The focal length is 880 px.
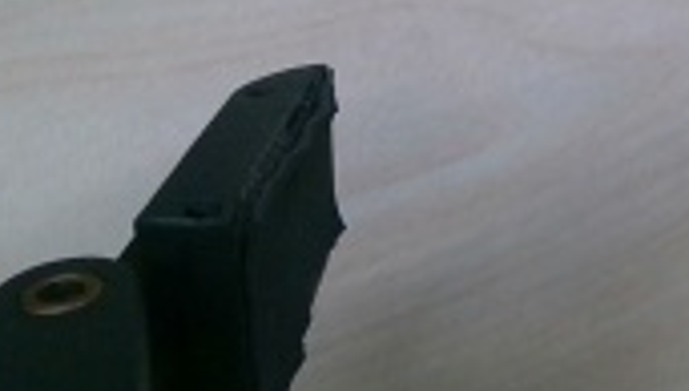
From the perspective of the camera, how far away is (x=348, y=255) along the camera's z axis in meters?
0.129

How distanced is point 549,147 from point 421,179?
20 mm

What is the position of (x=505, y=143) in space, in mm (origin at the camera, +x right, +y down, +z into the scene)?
(25, -8, 133)

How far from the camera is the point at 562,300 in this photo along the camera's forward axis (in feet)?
0.407

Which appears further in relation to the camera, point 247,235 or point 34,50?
point 34,50

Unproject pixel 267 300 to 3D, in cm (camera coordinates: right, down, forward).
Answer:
(-0.6, 0.9, 8.1)

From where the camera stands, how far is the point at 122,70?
14.2cm

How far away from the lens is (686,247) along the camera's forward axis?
0.125 metres

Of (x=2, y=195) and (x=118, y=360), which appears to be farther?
(x=2, y=195)

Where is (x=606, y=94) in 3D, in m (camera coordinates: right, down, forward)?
(0.042, -0.016, 0.134)

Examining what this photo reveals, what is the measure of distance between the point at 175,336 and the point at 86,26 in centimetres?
8.2

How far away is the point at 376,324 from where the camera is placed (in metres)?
0.125

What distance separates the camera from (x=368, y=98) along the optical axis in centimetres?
13.7

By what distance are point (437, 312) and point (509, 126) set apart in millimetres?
31

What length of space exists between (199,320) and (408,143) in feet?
0.208

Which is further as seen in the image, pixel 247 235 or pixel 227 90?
pixel 227 90

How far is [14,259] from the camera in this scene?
133 mm

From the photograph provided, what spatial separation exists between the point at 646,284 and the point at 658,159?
20 millimetres

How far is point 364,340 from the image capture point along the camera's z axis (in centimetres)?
12.5

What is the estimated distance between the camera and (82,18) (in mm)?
146

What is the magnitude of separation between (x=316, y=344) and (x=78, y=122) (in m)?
0.050

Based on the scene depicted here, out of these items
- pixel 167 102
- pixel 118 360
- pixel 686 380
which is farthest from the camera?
pixel 167 102

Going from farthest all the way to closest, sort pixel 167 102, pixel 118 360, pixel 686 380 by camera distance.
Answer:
pixel 167 102
pixel 686 380
pixel 118 360
